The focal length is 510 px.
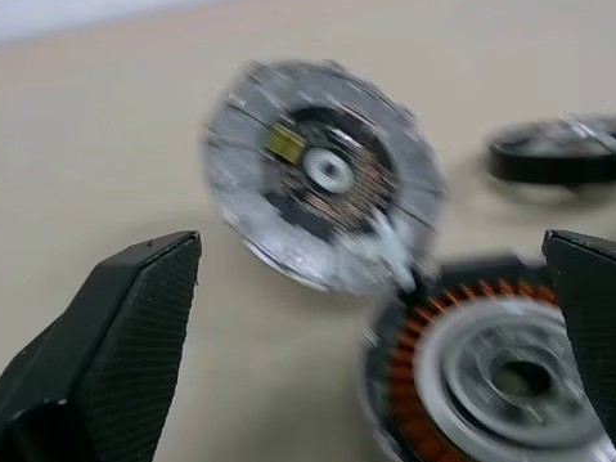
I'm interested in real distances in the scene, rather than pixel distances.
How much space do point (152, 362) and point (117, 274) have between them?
0.047 ft

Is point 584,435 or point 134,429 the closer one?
point 134,429

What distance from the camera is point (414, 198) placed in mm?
180

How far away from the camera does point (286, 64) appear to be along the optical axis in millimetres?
180

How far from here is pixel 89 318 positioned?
0.068 metres

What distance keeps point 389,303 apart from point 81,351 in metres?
0.109

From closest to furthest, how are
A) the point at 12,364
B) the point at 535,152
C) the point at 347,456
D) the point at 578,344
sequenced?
1. the point at 12,364
2. the point at 578,344
3. the point at 347,456
4. the point at 535,152

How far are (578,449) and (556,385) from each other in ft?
0.061

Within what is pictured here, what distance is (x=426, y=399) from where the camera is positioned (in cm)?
13.5

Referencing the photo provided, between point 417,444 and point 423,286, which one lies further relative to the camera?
point 423,286

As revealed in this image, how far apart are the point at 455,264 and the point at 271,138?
2.94 inches

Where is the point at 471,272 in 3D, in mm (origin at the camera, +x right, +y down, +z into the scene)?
(55, 14, 167)

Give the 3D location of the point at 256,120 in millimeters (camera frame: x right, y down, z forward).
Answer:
(-17, -37, 167)

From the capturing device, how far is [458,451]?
12.4 cm

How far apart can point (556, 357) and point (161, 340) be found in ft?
0.361

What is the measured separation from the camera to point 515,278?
16.5 centimetres

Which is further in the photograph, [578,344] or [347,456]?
[347,456]

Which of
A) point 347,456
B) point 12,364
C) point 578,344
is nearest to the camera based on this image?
point 12,364

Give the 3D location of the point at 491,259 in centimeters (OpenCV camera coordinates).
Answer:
(6.2, 1.0, 16.7)

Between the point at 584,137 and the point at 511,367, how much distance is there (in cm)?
12.7

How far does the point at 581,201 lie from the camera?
0.755ft

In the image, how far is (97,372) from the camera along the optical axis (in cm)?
6.2

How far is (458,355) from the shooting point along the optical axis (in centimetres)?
14.4
